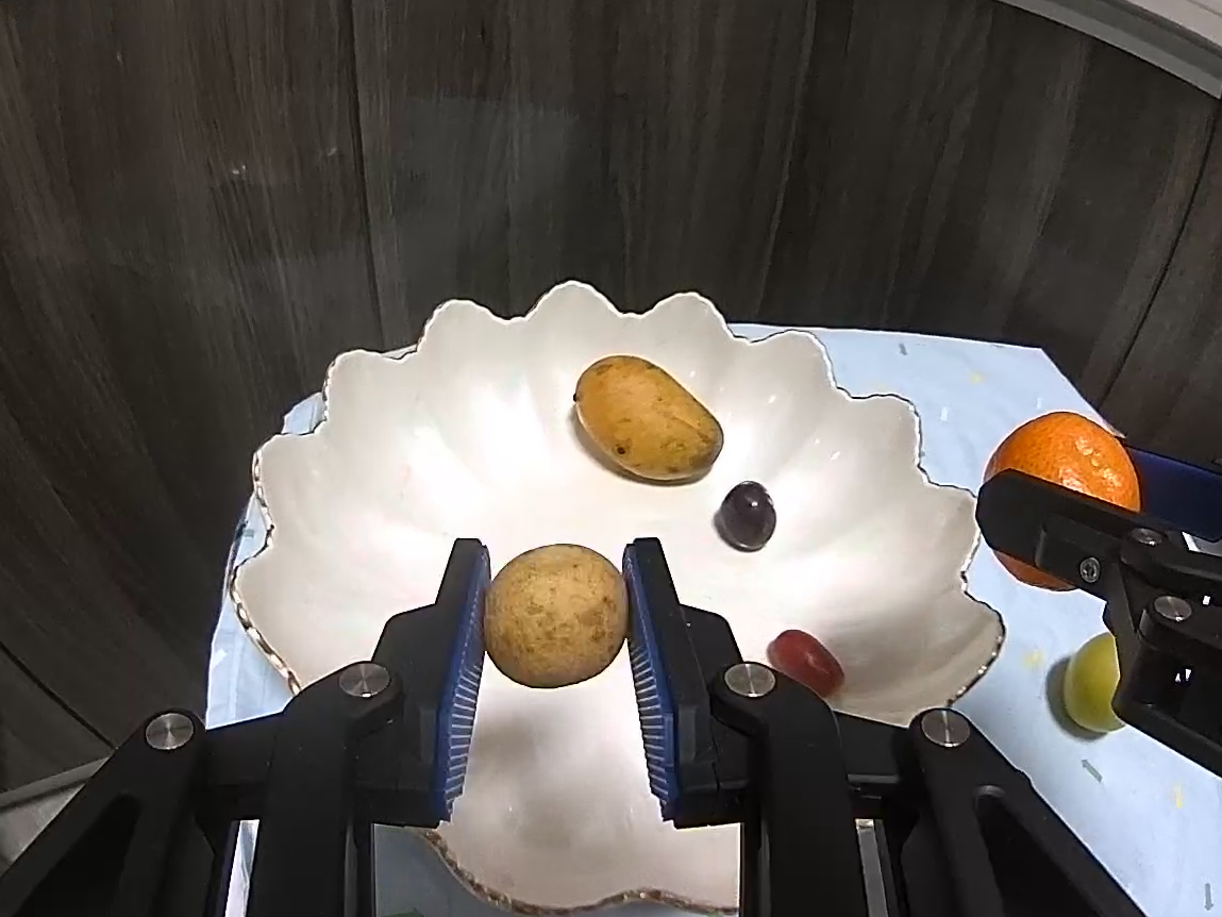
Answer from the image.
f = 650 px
Q1. How wide does the hand have to open to take the mango?
A1. 5.3 centimetres

Q2. What's the physical length of the mango?
A2. 7.7 centimetres

Q3. how far between the mango at column 649, row 419 and the scalloped white bowl at column 372, row 499
A3. 12.9 centimetres

Q4. depth of the dark grape
A4. 27.6 centimetres

